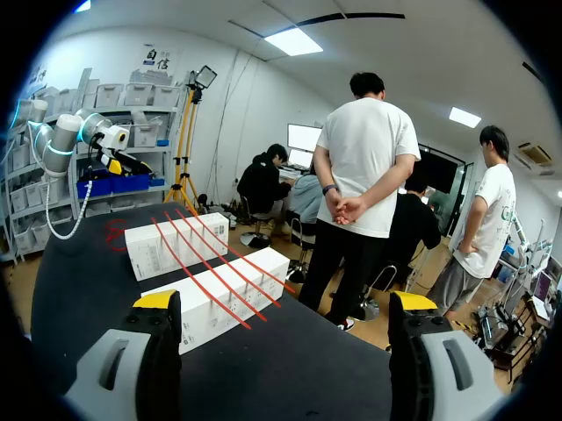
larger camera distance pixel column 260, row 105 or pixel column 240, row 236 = pixel column 260, row 105
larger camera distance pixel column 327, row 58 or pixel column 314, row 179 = pixel column 327, row 58
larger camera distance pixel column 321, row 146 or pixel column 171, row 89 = pixel column 171, row 89
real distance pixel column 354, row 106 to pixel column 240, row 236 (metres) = 1.88
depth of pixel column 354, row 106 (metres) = 0.72
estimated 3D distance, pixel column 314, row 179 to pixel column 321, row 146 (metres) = 0.43
